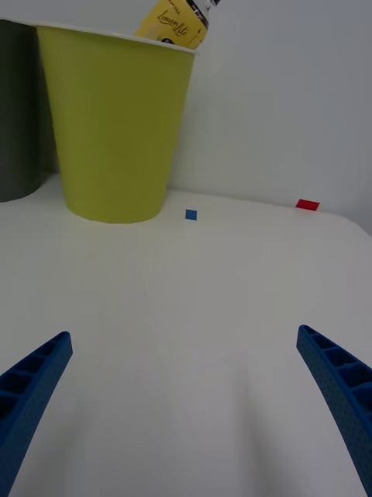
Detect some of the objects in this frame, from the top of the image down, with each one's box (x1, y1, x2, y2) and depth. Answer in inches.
1. bottle with yellow label: [136, 0, 220, 50]; 13.3 in
2. yellow-green bucket: [37, 26, 195, 223]; 13.8 in
3. blue square sticker: [185, 209, 197, 221]; 20.2 in

